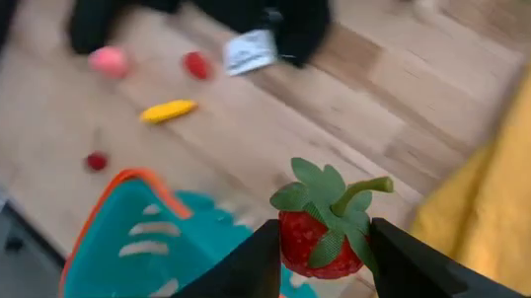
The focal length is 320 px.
How much left-right adjustment before the fingers are lined up with the toy strawberry @ (323, 237)? I need it in m.
left 0.003 metres
